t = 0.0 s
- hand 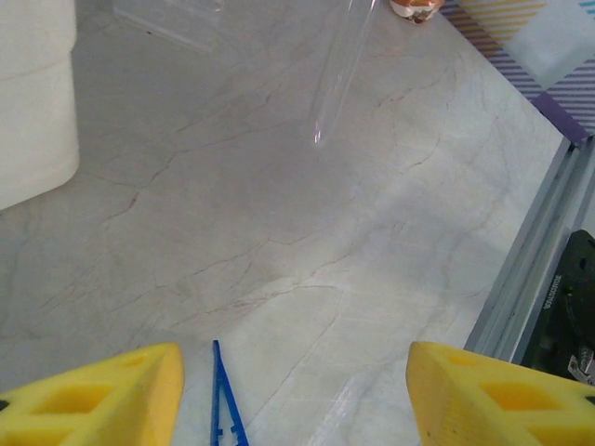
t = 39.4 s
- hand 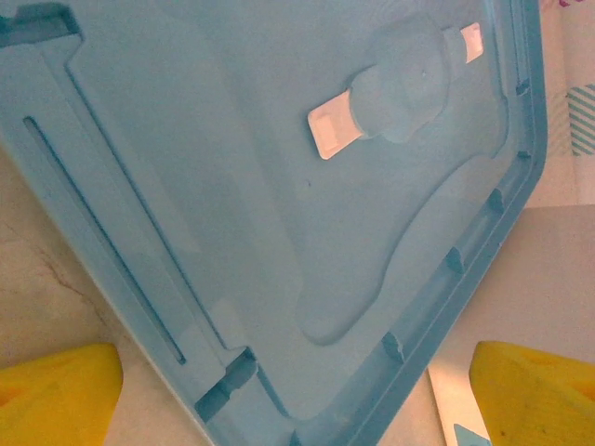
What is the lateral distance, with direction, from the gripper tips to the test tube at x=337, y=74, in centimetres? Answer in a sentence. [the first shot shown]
That's 4.2 centimetres right.
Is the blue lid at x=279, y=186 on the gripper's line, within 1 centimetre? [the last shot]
no
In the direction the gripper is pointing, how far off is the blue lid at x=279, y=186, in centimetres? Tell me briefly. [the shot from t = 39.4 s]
5.2 centimetres along the approach axis.
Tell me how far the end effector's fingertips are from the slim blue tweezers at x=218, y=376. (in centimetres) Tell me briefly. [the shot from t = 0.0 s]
Looks like 12.7 centimetres.
